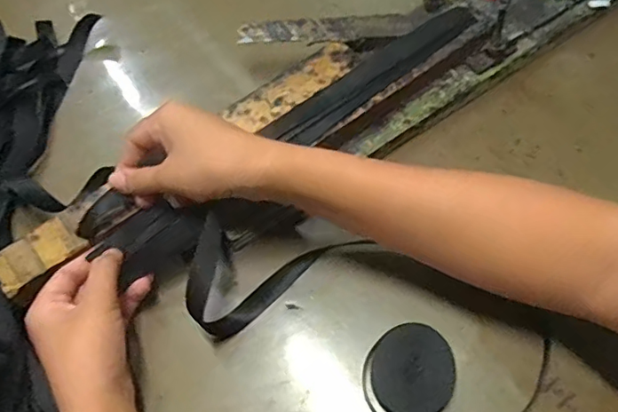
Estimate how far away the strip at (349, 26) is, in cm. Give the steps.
Edges: (237, 30), (435, 15)
Physical span ≈ 17.1 cm
Span in pixels = √((435 − 237)² + (30 − 15)²) = 199 px
Focal length ≈ 530 px
Depth = focal length × physical span ÷ span in pixels = 530 × 17.1 ÷ 199 = 45.5 cm
